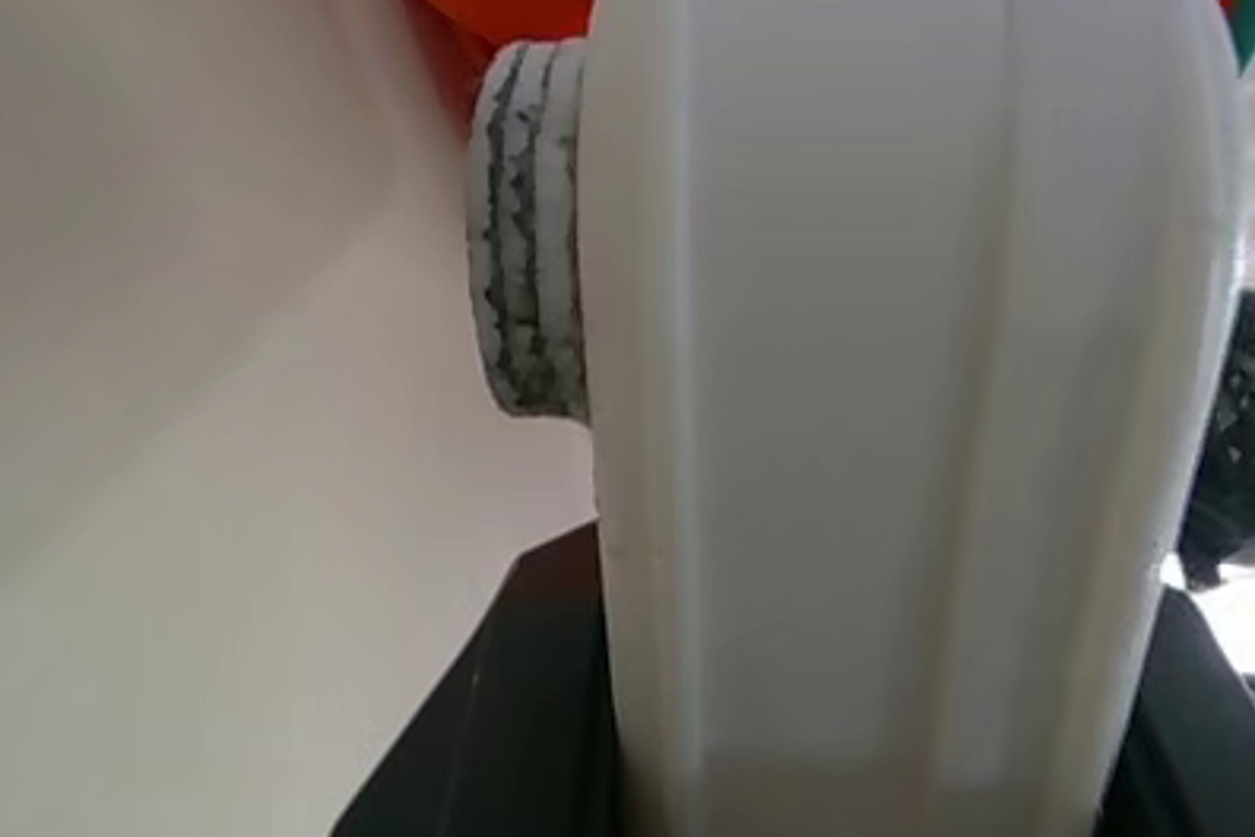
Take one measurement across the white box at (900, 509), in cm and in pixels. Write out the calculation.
Actual size ~ 2.6 cm
Endpoints: (600, 502), (1180, 516)
Size in pixels = sqrt((1180 - 600)**2 + (516 - 502)**2) = 580 px
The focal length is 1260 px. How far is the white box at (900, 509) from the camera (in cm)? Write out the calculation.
Distance from the camera = focal length * actual size / size in pixels = 1260 * 2.6 / 580 = 5.6 cm
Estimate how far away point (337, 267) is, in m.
0.218
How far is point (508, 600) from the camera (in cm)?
7.3
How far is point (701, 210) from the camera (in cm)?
5.4
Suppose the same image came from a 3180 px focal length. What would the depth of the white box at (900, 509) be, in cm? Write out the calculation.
Distance from the camera = focal length * actual size / size in pixels = 3180 * 2.6 / 580 = 14.3 cm
